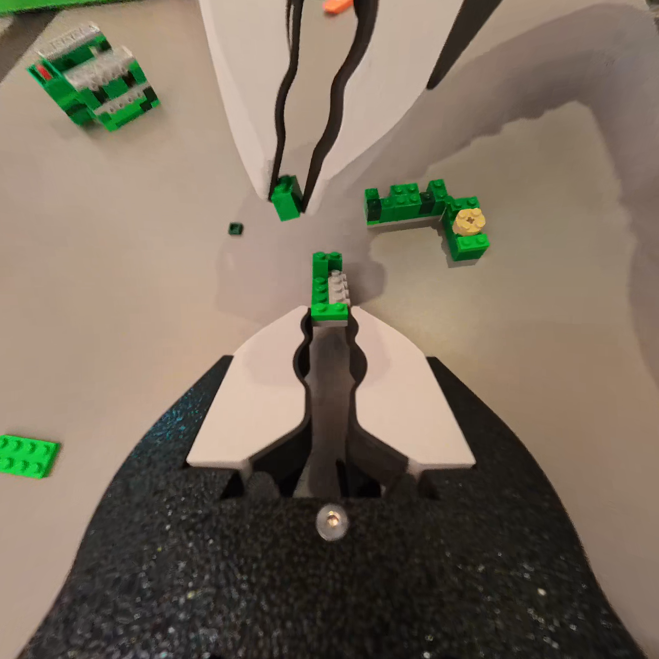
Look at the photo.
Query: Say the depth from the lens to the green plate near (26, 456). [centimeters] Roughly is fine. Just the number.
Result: 14
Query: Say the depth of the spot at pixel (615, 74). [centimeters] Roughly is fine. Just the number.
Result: 21
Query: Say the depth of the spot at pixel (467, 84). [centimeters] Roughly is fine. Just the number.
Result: 22
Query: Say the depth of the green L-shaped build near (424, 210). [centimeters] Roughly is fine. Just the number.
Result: 17
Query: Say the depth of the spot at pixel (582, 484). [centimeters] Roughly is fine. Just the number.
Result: 13
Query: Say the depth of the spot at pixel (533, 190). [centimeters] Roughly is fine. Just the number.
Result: 18
